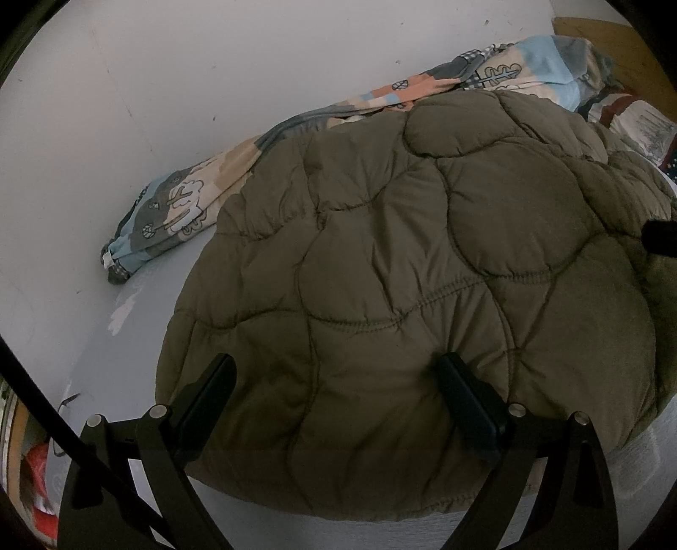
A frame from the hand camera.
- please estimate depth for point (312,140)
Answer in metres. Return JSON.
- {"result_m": 0.195}
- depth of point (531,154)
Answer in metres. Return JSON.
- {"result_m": 0.116}
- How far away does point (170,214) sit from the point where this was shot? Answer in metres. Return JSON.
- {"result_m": 0.558}
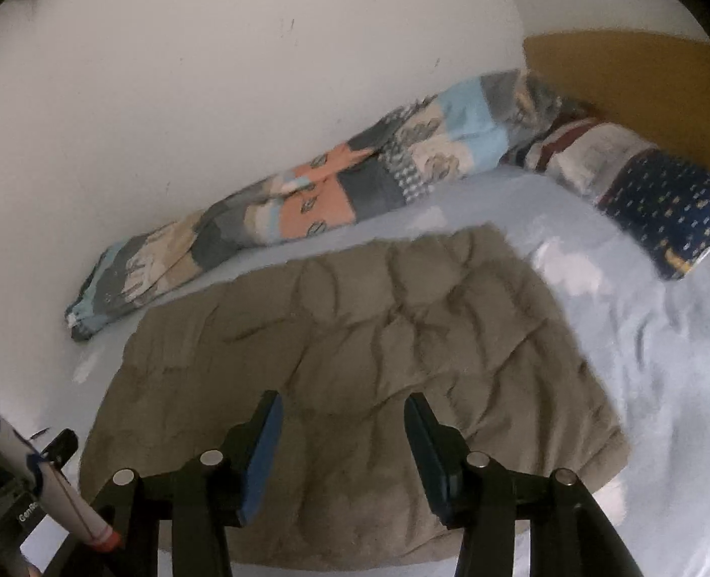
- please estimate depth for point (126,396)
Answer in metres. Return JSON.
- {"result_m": 0.287}
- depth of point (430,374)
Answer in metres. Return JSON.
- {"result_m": 0.202}
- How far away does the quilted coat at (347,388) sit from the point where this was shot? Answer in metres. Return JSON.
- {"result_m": 0.206}
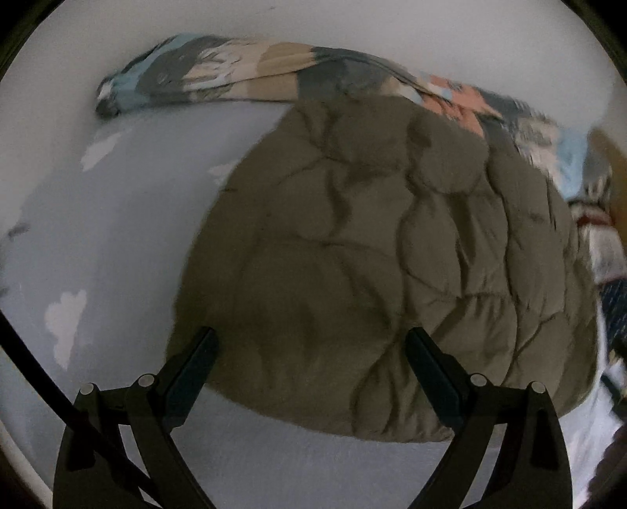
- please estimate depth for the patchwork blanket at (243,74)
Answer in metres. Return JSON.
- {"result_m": 0.396}
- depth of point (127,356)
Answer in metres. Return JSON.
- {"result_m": 0.161}
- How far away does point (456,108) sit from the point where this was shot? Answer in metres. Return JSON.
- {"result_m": 0.409}
